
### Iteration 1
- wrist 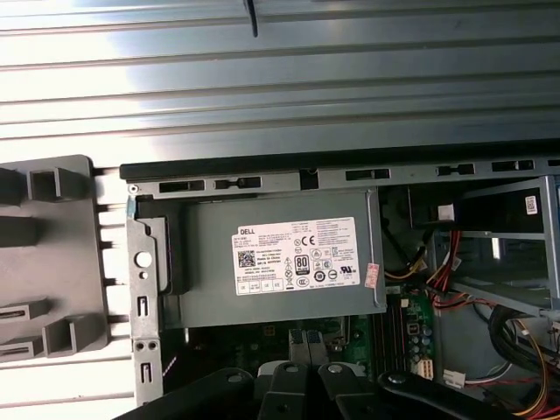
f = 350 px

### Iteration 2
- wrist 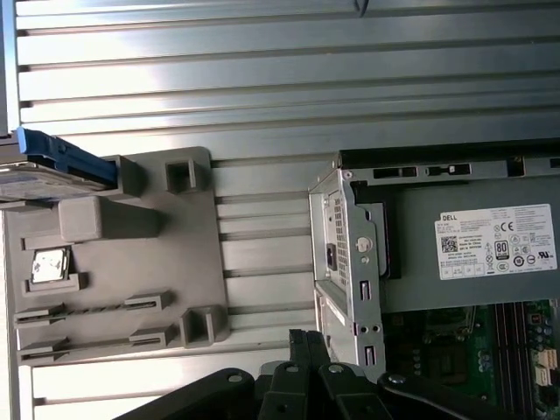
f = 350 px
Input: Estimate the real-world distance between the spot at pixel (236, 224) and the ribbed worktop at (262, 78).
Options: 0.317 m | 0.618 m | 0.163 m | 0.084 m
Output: 0.163 m
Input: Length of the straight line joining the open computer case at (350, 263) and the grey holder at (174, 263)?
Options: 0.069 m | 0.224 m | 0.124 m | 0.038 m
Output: 0.224 m
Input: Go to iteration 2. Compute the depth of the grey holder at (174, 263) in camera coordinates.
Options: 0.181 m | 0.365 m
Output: 0.365 m
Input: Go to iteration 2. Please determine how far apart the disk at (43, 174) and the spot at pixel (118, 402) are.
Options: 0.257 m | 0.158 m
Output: 0.257 m
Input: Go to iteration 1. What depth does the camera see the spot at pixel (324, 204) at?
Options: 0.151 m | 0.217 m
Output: 0.217 m
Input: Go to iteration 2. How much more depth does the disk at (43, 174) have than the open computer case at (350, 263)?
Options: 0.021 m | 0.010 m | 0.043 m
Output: 0.043 m
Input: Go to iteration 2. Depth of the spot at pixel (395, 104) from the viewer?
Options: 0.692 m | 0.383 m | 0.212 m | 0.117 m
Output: 0.383 m
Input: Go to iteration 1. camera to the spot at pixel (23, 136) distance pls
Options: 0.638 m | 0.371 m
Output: 0.371 m
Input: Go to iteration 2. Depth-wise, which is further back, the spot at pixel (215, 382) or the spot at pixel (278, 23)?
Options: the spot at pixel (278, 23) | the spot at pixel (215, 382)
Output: the spot at pixel (278, 23)
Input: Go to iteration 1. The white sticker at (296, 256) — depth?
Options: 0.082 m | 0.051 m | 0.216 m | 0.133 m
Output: 0.216 m
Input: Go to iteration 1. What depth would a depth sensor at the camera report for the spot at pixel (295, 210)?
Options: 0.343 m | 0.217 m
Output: 0.217 m
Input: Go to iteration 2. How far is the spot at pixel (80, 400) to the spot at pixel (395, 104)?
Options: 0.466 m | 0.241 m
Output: 0.466 m
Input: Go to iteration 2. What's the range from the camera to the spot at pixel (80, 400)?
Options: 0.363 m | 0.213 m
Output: 0.363 m
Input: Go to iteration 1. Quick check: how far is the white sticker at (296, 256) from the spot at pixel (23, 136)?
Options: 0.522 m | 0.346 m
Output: 0.346 m
